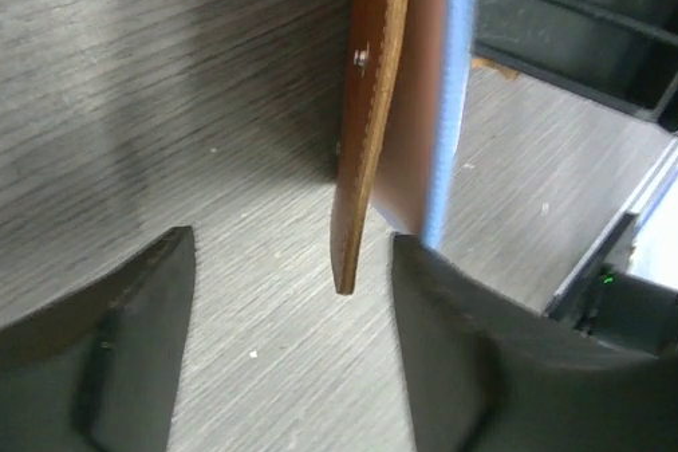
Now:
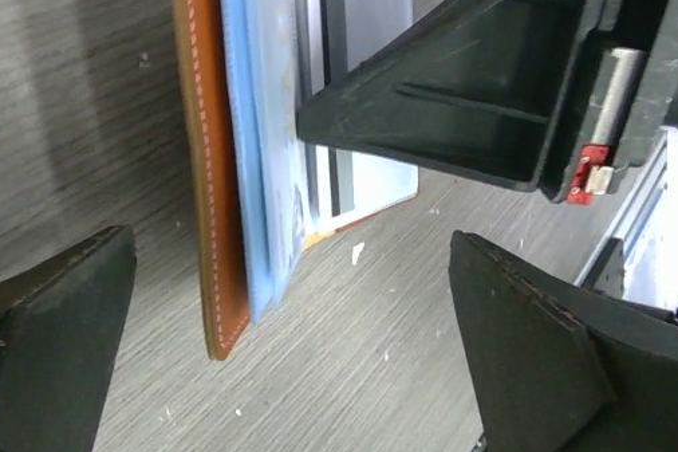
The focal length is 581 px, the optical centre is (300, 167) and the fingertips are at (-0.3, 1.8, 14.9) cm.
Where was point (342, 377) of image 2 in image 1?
[358, 327]
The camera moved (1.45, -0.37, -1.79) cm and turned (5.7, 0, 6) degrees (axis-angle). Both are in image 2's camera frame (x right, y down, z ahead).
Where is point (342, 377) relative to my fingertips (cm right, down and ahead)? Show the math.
In image 1: (358, 327)
Lens distortion: small
Corrected for the turn = (358, 327) rotated by (-5.7, 0, -6) degrees = (380, 384)
Parallax in x = 380 - 342 = 38 px
Pixels from centre = 380 - 300 = 80 px
Depth = (focal length * move right - pixels from centre * move ahead) / parallax = (581 * 1.45 - 80 * (-1.79)) / 38 = (842.45 - (-143.2)) / 38 = 985.65 / 38 = 25.9 cm
Right of the camera = (x - centre x) * depth / focal length = (342 - 300) * 25.9 / 581 = 1.9 cm
Down from the camera = (y - centre y) * depth / focal length = (377 - 167) * 25.9 / 581 = 9.4 cm
From the fingertips = (right, down, depth) - fingertips = (1.9, 9.4, 25.9) - (-0.3, 1.8, 14.9) = (2.2, 7.6, 11.0) cm
Between the fingers? no
